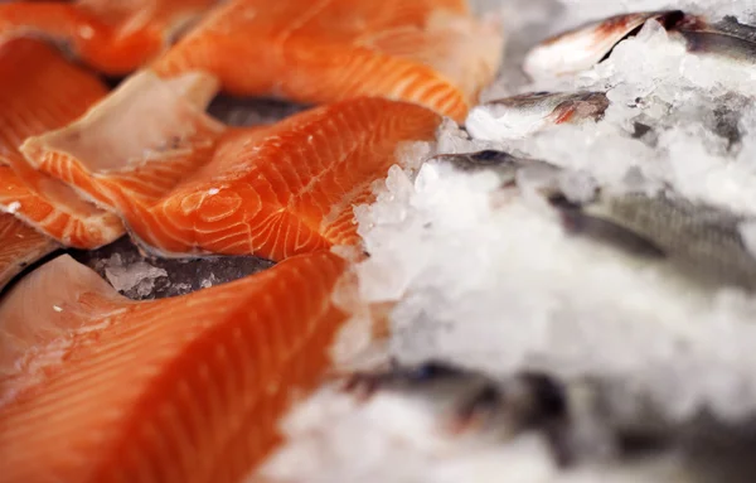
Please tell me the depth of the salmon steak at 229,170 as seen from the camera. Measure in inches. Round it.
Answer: 20 in
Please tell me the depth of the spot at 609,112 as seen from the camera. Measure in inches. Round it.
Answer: 19 in
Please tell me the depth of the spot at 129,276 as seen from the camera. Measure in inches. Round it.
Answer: 21 in
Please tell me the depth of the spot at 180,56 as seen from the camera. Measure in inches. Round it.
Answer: 25 in
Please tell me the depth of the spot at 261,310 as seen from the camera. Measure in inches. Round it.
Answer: 17 in
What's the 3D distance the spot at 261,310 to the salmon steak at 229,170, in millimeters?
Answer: 105 mm
